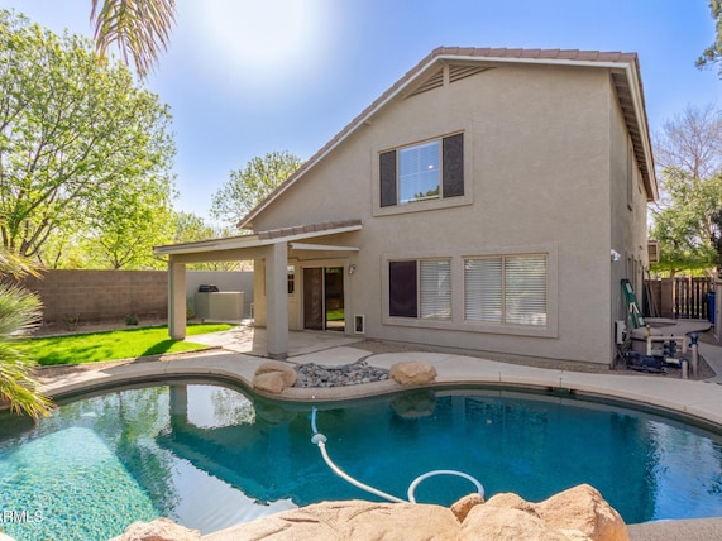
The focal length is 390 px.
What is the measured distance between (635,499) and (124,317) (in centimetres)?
2213

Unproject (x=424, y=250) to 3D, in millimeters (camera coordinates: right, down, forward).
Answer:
(2214, -686, 13580)

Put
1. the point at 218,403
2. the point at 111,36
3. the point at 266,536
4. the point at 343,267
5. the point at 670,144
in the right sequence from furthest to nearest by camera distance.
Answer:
the point at 670,144 → the point at 343,267 → the point at 218,403 → the point at 111,36 → the point at 266,536

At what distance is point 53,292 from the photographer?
59.0 ft

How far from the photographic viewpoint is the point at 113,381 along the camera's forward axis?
33.7 feet

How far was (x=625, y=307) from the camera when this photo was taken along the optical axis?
511 inches

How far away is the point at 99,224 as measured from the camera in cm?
1920

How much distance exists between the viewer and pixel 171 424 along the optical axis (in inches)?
313

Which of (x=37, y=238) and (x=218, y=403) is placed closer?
(x=218, y=403)

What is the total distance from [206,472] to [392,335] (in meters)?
9.24

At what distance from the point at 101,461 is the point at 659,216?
1369 inches

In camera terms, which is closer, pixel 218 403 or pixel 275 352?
pixel 218 403

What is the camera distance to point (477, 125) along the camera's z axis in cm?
1240

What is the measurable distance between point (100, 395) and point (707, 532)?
11.5 metres

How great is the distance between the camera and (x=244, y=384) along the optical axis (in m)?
10.0

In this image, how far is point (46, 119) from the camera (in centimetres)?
1663

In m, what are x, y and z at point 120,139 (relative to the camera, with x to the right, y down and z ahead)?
(-11.60, -6.32, 18.66)

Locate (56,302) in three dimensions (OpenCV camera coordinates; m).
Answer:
(-14.24, 1.51, 18.05)

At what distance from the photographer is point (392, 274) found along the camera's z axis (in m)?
14.5

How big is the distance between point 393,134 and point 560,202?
6428 millimetres

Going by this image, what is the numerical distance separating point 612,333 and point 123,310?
21701 millimetres

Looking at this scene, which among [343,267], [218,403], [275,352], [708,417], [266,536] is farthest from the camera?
[343,267]

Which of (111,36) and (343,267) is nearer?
(111,36)
